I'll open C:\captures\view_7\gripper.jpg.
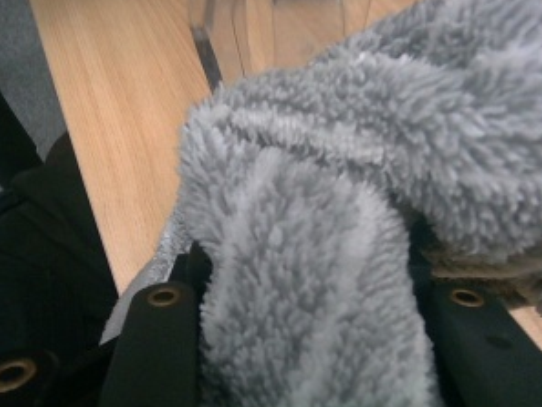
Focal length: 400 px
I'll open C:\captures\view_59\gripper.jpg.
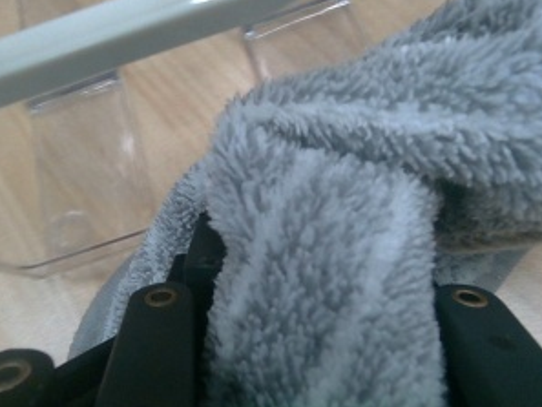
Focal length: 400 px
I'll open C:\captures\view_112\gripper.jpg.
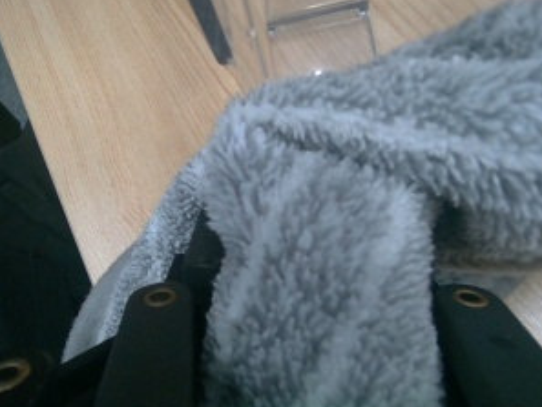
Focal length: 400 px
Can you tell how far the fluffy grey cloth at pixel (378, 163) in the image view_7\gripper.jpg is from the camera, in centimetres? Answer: 7.5 cm
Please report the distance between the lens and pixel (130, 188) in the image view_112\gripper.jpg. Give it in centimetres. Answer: 16.2 cm
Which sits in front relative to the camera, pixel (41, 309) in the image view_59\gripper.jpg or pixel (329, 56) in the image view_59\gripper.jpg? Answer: pixel (41, 309) in the image view_59\gripper.jpg
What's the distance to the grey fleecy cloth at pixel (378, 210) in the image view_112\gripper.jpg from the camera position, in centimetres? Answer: 7.3 cm
